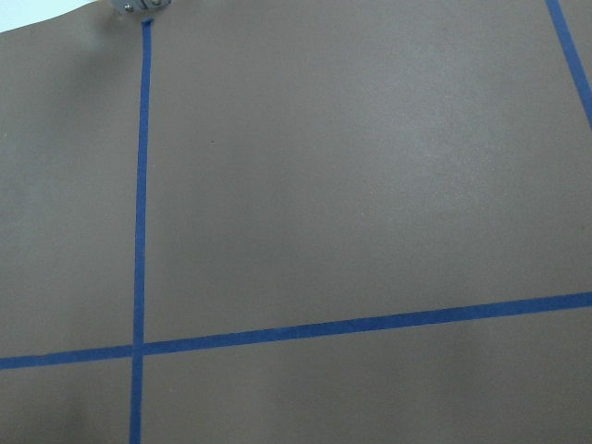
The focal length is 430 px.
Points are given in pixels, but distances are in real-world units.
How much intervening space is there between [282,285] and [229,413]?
0.11m

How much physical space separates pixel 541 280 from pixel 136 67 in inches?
17.28

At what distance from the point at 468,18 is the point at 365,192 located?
0.19 metres

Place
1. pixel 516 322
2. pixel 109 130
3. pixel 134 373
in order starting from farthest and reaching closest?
pixel 109 130 > pixel 134 373 > pixel 516 322

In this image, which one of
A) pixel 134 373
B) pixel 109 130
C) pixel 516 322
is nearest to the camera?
pixel 516 322

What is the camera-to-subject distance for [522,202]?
33.2 cm

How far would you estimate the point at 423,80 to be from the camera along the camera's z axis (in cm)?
38.4

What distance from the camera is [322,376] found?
1.063 feet

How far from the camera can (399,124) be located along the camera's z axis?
0.38 meters

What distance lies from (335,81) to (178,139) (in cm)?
16.3

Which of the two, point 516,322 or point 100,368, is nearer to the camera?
point 516,322

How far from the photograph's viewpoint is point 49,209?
43.0cm

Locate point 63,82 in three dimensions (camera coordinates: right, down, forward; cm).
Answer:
(-26.3, -15.6, 48.1)

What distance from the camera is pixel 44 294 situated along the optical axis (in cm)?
39.9

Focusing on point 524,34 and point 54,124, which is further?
point 54,124

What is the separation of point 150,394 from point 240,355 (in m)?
0.08

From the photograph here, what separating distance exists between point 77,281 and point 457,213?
1.124 ft

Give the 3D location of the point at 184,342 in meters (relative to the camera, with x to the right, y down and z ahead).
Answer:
(-0.093, 0.102, 0.356)

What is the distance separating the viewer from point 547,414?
11.22 inches

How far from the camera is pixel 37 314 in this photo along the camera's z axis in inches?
15.54

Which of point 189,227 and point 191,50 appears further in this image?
point 191,50

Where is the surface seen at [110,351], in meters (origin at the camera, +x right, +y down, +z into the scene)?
(-0.160, 0.113, 0.368)

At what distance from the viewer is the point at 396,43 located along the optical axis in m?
0.40
